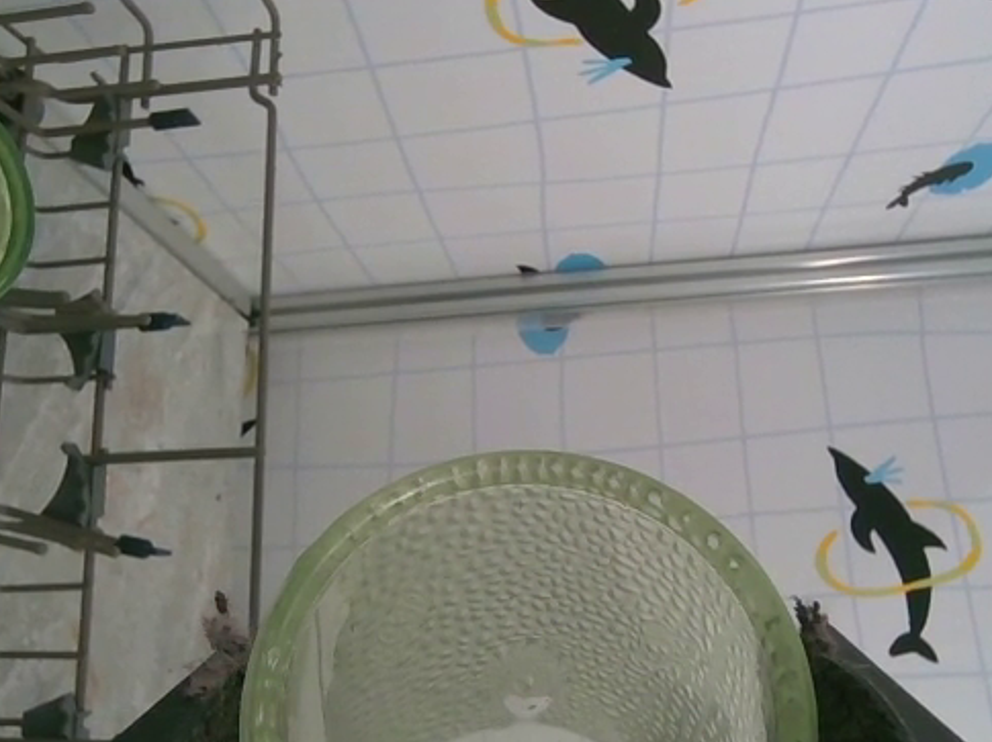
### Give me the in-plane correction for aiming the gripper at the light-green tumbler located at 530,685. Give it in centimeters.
right: 0.2, down: 2.4

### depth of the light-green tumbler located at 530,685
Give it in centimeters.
12.6

